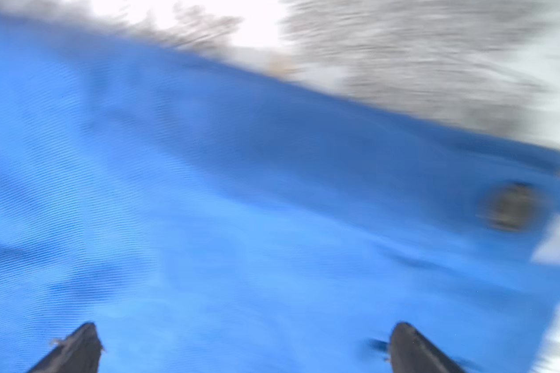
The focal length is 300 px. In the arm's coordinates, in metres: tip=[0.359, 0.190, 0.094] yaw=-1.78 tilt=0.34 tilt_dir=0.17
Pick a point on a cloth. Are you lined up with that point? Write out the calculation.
Cloth: pixel (68, 177)
Where the gripper would land: (260, 263)
Error right in the image ≈ -0.092 m
Error up in the image ≈ 0.039 m
Image right, in the arm's axes = (cos(yaw), sin(yaw)) = (cos(-1.78), sin(-1.78)) = (-0.208, -0.978)
Image up, in the arm's axes = (-sin(yaw), cos(yaw)) = (0.978, -0.208)
Move = error right · image right + error up · image up = -0.092 · (-0.208, -0.978) + 0.039 · (0.978, -0.208) = (0.057, 0.082) m
Target = tip + move = (0.359, 0.190) + (0.057, 0.082) = (0.416, 0.272) m
Distance to move = √(0.057² + 0.082²) = 0.100 m
Lined up (within 0.02 m)? 0.100 ≥ 0.02, so no
